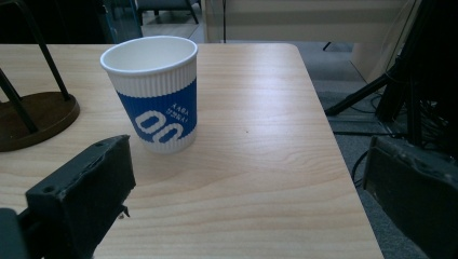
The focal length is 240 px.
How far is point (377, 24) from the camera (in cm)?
135.4
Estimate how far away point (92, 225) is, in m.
0.066
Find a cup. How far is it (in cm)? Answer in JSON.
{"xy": [165, 70], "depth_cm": 16.8}
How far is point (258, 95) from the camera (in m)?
0.311
